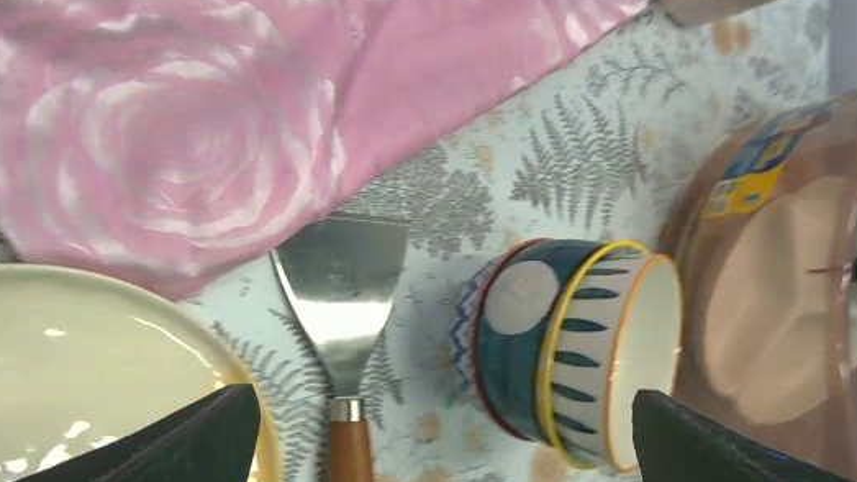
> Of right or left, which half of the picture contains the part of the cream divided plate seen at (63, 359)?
left
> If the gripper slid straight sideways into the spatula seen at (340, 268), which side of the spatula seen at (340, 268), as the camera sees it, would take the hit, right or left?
right
